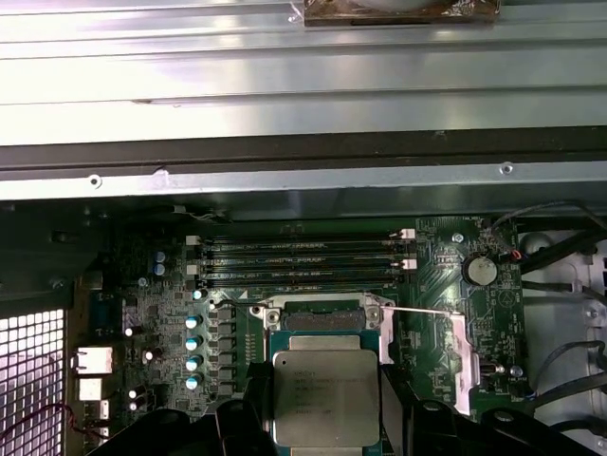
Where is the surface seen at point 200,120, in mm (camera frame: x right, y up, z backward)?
(-83, 91, -303)

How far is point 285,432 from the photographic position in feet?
0.499

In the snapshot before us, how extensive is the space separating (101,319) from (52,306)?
42mm

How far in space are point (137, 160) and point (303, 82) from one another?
0.211 m

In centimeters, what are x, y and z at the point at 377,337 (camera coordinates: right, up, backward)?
(3.2, -4.6, -16.3)

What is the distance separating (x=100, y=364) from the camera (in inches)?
9.43

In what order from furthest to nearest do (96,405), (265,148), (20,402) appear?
(96,405) > (20,402) > (265,148)

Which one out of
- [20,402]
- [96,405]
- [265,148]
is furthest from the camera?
[96,405]

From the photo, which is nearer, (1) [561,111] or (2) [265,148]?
(2) [265,148]

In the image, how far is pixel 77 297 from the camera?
0.807ft

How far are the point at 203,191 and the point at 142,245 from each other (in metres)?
0.173

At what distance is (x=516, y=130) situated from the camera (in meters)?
0.124

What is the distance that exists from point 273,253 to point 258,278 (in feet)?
0.070

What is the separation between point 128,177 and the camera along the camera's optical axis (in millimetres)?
126

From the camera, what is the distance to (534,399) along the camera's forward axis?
0.241 meters

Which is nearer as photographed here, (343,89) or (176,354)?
(176,354)

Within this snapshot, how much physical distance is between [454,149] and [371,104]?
0.194m

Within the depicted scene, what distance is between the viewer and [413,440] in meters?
0.095

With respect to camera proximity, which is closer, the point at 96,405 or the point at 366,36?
the point at 96,405

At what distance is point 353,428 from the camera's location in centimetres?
15.2

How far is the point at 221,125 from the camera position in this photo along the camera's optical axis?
302mm

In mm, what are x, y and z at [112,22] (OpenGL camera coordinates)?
(-161, 177, -311)

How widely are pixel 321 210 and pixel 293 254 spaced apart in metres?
0.046
